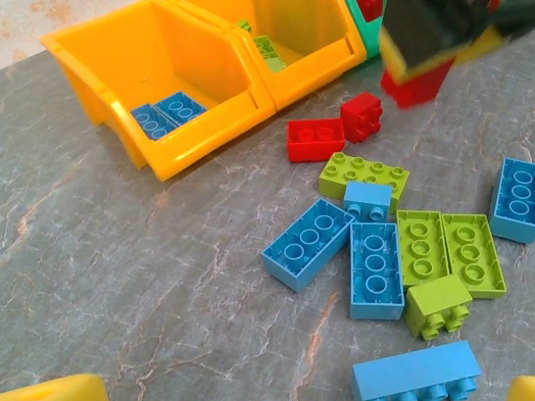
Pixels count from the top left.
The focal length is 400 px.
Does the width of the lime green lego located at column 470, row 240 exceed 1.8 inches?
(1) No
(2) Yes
1
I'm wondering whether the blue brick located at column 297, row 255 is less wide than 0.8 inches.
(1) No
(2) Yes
1
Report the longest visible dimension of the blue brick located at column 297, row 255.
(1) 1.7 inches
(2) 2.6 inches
2
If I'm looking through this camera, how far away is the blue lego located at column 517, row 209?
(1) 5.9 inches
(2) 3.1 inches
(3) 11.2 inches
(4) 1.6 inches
3
